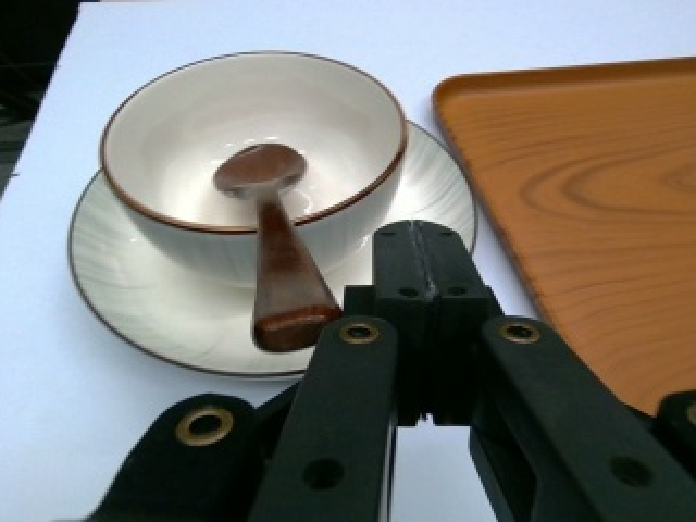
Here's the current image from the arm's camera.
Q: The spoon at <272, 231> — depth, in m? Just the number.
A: 0.131
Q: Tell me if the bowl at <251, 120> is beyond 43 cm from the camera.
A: nope
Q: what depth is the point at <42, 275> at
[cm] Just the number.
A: 22.9
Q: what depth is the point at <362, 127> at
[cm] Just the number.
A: 21.4
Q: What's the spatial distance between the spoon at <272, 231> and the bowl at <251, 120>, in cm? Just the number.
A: 11.8
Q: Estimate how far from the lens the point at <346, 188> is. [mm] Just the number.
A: 224
